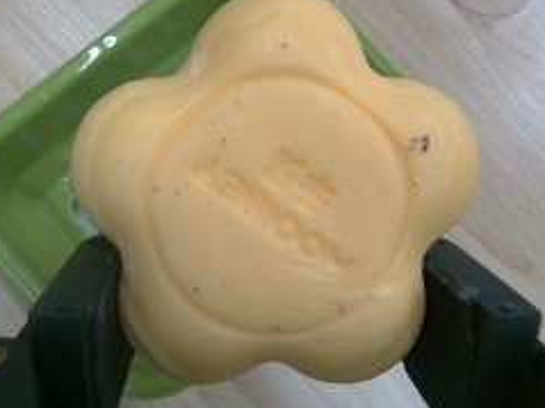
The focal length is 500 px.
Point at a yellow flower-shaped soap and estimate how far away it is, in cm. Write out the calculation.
Location: (277, 165)
Edge pixels: (147, 357), (374, 75)
Apparent span = √((374 - 147)² + (357 - 75)²) = 362 px
Physical span ≈ 5.3 cm
Depth = focal length · physical span / apparent span = 500 · 5.3 / 362 = 7.3 cm
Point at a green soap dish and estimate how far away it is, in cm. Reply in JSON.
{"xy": [12, 197], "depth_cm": 14.8}
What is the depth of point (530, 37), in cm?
20.1
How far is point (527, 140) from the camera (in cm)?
19.5
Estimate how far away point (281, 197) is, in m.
0.068
